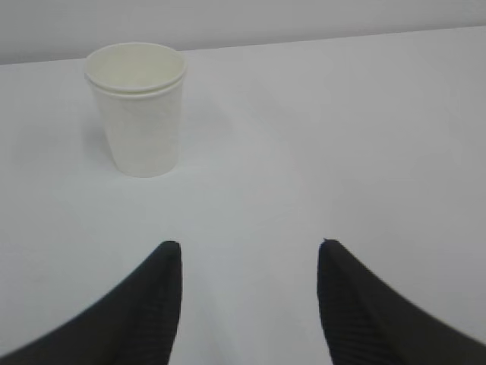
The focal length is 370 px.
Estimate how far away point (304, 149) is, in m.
0.35
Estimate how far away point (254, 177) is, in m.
0.32
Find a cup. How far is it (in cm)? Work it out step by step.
Position in the image: (135, 79)
Opposite edges: (125, 173), (138, 42)
Span in the image = √((138 - 125)² + (173 - 42)²) = 132 px
Physical span ≈ 10.3 cm
Distance from the camera = focal length · physical span / span in the image = 370 · 10.3 / 132 = 28.9 cm
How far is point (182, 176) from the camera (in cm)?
31.2
